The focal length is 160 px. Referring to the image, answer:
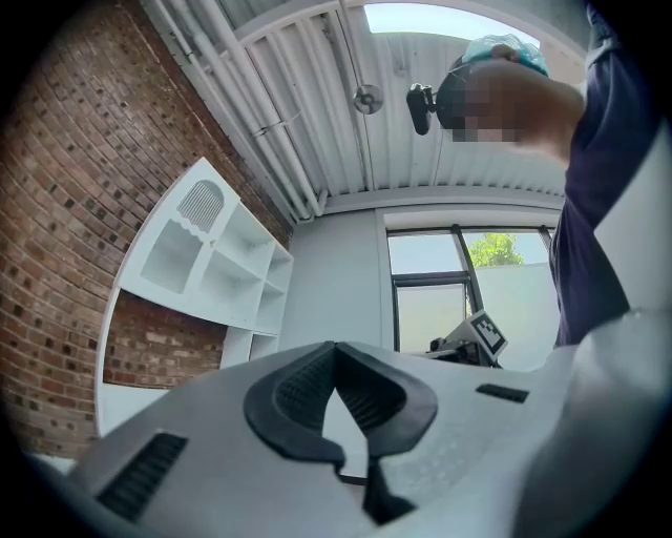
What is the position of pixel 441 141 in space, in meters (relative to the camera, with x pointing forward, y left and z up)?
(1.147, -1.044, 1.250)

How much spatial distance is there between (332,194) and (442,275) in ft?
5.42

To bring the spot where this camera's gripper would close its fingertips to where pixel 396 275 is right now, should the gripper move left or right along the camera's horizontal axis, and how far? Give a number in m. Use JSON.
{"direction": "right", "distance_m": 0.667}

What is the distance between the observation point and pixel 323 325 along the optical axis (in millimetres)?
1363

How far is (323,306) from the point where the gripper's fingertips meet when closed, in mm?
1374

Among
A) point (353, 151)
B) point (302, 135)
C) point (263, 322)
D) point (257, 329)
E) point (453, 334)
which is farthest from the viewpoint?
point (353, 151)

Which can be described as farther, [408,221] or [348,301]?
[408,221]

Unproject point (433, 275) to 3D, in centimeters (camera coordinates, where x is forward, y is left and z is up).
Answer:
(160.0, -108.0, -9.3)

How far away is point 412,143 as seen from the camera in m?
1.24

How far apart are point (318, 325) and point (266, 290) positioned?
0.55 meters

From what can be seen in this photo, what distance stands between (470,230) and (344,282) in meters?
1.87

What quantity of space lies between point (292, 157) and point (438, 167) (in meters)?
1.56

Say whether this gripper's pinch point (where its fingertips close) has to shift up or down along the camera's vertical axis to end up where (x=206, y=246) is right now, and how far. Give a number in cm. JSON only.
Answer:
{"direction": "up", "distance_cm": 14.8}

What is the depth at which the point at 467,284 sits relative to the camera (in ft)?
4.90

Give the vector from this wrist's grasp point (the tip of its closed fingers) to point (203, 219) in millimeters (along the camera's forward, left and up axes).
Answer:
(468, 607, 272)

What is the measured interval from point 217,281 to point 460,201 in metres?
2.54

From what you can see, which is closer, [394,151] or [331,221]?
[394,151]

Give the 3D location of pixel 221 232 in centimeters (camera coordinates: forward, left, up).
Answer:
(66.2, 55.6, 16.9)

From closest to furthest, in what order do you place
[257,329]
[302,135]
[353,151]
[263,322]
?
[257,329] < [263,322] < [302,135] < [353,151]

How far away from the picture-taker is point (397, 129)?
114.3cm

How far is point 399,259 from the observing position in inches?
72.52

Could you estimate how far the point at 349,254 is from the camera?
1635 mm

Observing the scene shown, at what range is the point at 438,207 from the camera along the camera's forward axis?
5.412 feet

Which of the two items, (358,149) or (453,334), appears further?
(358,149)

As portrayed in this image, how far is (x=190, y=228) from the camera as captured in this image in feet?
1.68

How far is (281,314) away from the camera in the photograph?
115.9 cm

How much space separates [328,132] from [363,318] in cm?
175.9
